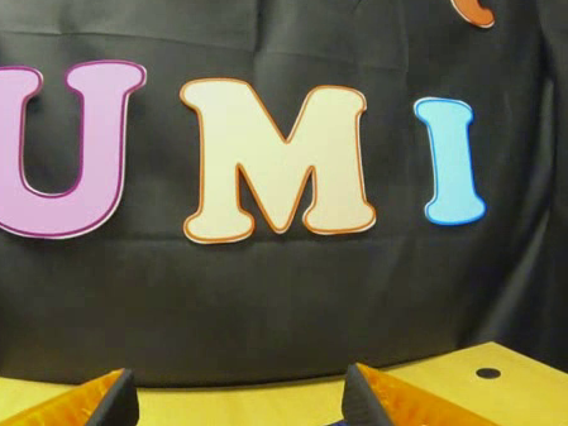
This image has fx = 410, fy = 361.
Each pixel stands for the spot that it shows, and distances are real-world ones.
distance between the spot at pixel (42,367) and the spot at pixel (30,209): 327 millimeters.
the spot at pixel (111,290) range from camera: 589 millimeters.
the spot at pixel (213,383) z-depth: 671 millimeters.
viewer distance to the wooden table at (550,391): 579 millimeters.
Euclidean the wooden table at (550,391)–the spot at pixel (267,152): 740 millimeters.
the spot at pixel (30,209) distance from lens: 535 millimeters.
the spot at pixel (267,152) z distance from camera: 643 millimeters.
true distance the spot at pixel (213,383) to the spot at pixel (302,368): 169 millimeters.
